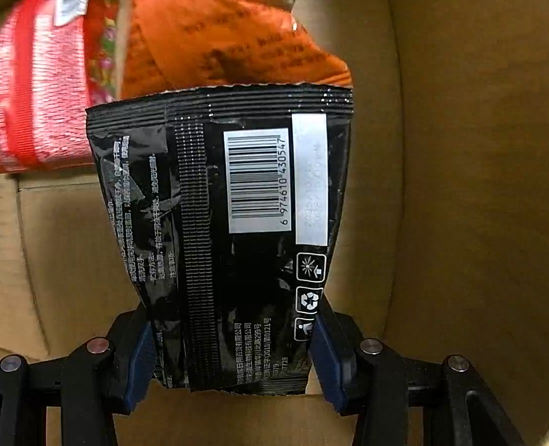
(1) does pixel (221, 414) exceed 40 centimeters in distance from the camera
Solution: No.
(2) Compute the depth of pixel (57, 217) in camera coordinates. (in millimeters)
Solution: 136 millimeters.
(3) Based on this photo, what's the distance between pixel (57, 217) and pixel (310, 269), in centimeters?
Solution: 14 centimeters.
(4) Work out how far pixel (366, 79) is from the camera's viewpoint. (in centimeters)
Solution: 12 centimeters.
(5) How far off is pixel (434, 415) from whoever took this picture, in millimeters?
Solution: 65 millimeters.
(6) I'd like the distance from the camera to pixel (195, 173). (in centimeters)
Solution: 8 centimeters.
